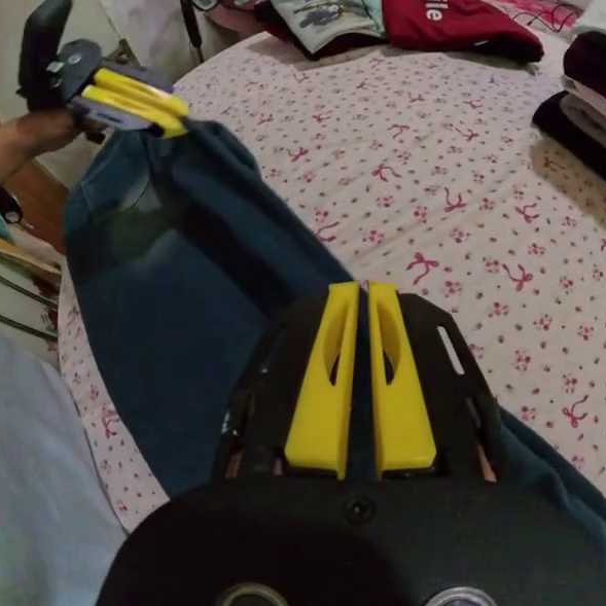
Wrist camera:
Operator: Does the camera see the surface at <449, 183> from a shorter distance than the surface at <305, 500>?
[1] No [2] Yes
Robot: 1
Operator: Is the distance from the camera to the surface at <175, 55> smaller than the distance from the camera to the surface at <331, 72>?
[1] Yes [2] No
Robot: 2
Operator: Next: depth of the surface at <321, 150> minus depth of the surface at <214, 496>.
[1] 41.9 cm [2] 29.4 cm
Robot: 2
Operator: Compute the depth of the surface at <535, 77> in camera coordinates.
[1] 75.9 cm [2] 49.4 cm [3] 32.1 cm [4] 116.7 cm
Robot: 3
